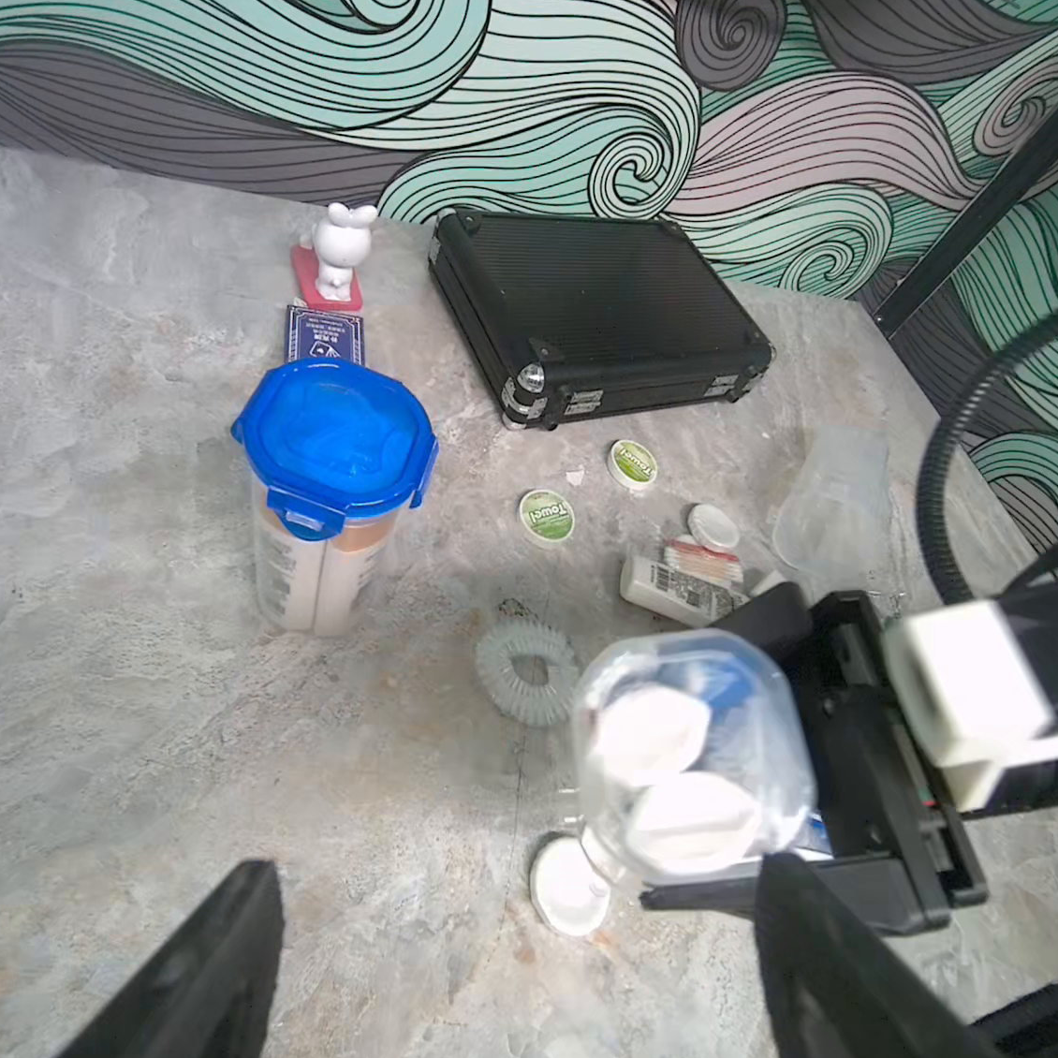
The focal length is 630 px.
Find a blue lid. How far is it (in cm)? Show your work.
Pixel: (332, 431)
Edge pixels: (254, 472), (422, 408)
Size in the image = √((422 − 254)² + (472 − 408)²) = 180 px
Actual size ≈ 8.4 cm
Distance from the camera = focal length × actual size ÷ size in the image = 630 × 8.4 ÷ 180 = 29.4 cm
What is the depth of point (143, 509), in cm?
39.1
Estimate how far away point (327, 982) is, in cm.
30.0
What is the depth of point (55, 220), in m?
0.489
